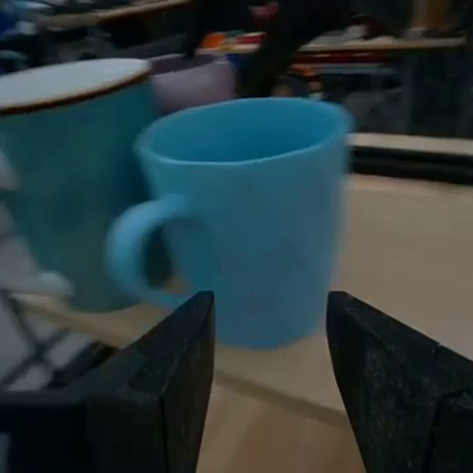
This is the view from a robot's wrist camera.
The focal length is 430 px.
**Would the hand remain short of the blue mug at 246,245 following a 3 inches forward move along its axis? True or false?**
false

